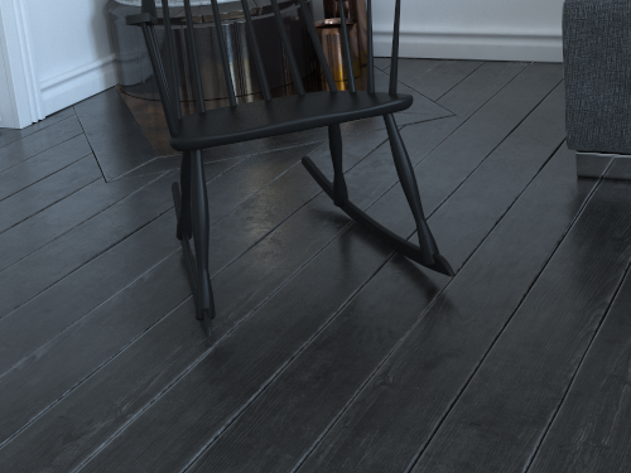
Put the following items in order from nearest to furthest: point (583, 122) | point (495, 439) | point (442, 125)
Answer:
point (495, 439) < point (583, 122) < point (442, 125)

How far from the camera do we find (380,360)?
2127mm

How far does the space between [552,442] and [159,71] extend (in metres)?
1.03

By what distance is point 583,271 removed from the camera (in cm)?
237

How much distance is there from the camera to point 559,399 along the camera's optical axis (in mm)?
1938

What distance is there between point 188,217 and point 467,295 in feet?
2.35

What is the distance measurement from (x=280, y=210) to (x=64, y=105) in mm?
1422

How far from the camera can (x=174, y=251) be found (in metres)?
2.70

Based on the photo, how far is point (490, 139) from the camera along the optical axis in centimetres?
323

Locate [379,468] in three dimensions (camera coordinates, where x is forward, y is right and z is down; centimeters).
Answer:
(182, 10, 36)

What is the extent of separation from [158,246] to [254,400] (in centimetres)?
78

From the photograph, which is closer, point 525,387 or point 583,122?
point 525,387

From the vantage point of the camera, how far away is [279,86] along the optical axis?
13.0 feet

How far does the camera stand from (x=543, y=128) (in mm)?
3274

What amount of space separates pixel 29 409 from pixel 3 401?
0.07 metres

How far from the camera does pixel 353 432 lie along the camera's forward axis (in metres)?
1.92

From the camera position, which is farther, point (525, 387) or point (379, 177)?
point (379, 177)

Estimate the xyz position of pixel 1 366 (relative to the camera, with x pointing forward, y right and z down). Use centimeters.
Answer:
(227, -60, 24)

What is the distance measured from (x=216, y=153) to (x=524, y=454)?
177 centimetres

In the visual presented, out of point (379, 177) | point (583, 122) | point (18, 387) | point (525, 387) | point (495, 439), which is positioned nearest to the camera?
point (495, 439)

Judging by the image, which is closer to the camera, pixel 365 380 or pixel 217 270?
pixel 365 380

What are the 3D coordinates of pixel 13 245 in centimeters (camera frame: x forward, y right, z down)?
(284, -74, 2)

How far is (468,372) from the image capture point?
205 centimetres
